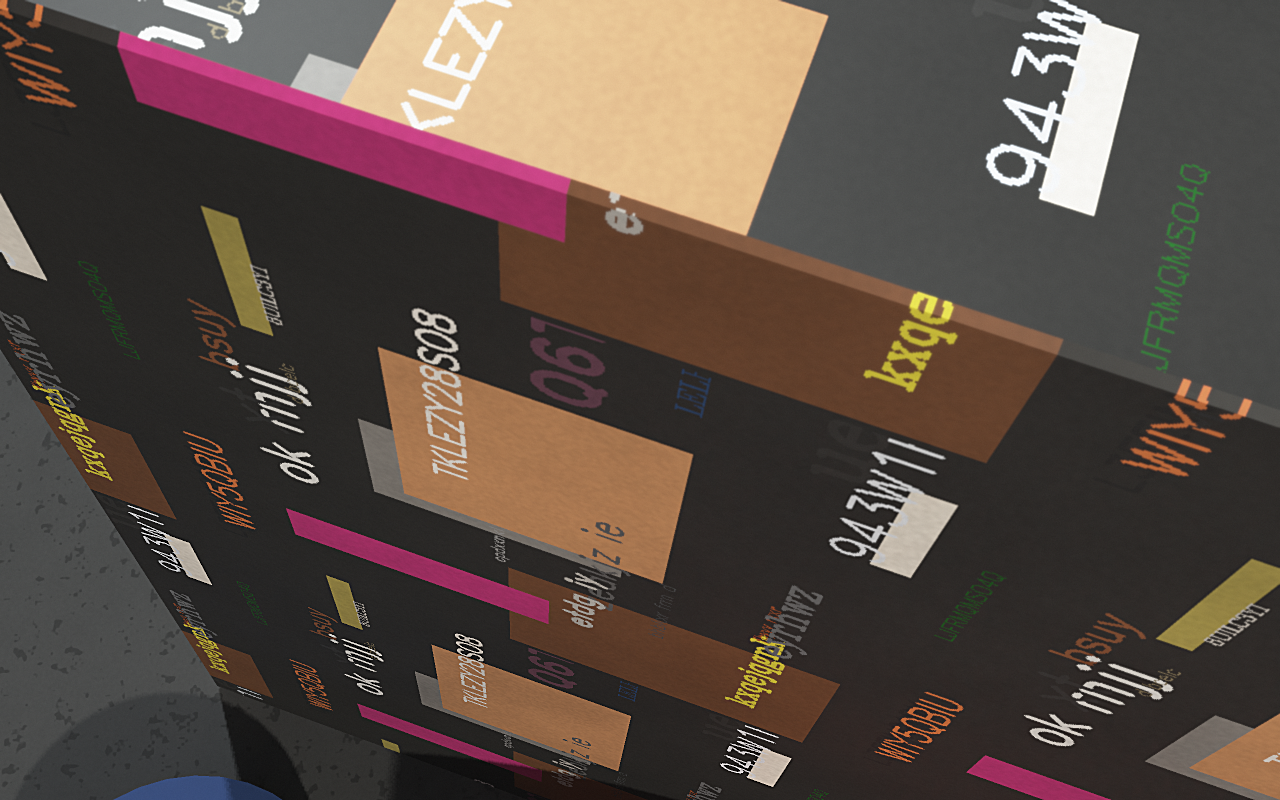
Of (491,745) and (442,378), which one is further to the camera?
(491,745)

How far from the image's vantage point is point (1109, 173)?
10.9 cm

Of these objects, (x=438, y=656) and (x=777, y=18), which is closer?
(x=777, y=18)

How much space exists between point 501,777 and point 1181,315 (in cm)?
19.8

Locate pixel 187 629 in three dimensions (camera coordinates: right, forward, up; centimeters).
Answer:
(-7.7, 25.9, -3.9)

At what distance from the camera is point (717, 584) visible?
0.160 meters

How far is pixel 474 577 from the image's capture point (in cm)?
18.4

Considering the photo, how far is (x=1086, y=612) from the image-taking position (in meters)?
0.136

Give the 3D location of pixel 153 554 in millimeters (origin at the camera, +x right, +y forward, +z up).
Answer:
(-72, 225, -23)

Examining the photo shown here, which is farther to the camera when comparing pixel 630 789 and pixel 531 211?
pixel 630 789

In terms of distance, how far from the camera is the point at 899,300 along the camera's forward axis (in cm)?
10.4

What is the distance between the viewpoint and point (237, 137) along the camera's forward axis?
0.374 feet

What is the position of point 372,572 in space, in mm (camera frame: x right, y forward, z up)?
(-34, 196, -22)

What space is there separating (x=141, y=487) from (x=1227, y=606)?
134mm

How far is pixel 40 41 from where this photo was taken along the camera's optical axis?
4.40 inches

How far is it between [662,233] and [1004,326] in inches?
0.95

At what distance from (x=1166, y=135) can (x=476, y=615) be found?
0.115m

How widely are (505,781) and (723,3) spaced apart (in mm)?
195

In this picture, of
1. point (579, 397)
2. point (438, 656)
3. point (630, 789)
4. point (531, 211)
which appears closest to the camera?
point (531, 211)

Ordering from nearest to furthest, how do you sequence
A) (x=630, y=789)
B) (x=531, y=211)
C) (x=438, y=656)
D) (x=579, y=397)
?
(x=531, y=211), (x=579, y=397), (x=438, y=656), (x=630, y=789)

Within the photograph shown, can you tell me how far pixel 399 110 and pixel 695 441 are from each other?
4.1 cm

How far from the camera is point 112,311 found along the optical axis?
5.94 inches

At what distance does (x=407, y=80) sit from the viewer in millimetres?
108
